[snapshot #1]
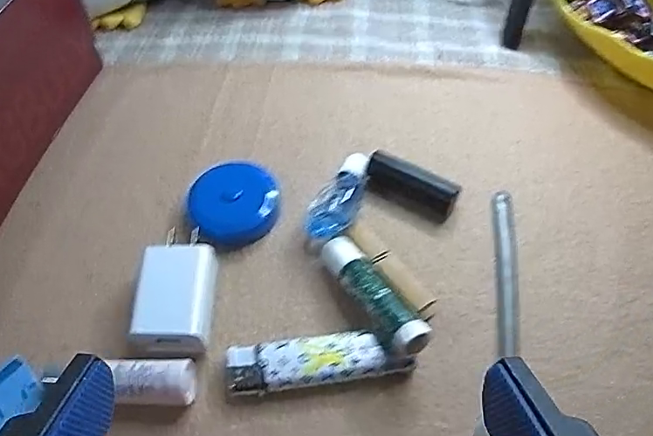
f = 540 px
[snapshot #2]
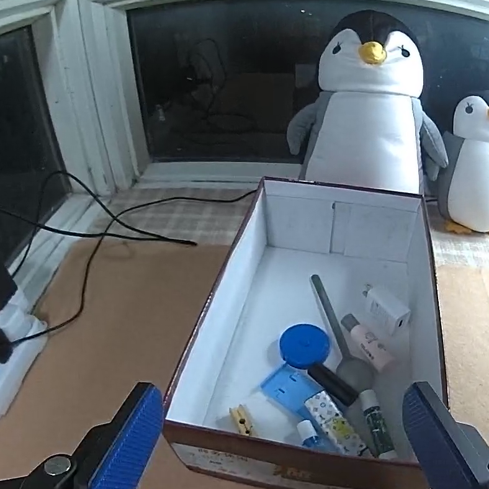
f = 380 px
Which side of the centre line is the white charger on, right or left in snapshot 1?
left
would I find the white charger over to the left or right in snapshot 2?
right
